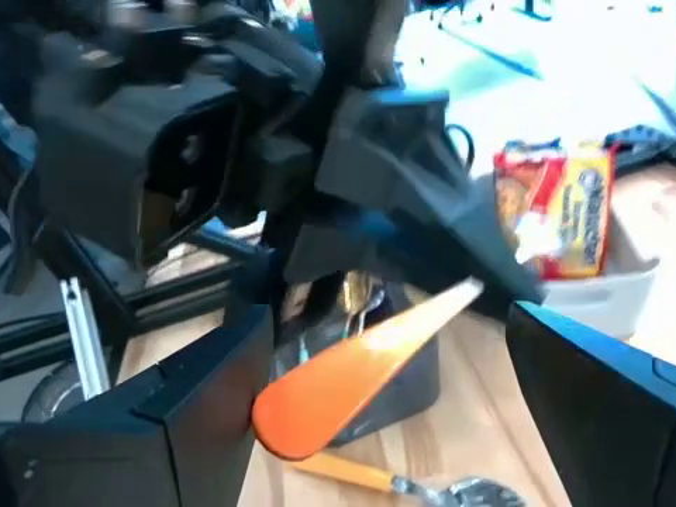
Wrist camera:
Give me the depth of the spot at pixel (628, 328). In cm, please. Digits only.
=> 38.2
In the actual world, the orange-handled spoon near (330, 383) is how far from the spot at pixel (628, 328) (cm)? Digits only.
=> 38.4
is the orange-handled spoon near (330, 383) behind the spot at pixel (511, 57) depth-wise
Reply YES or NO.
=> NO
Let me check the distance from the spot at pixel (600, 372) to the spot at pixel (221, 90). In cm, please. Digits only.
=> 11.5
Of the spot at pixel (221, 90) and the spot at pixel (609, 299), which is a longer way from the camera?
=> spot at pixel (609, 299)
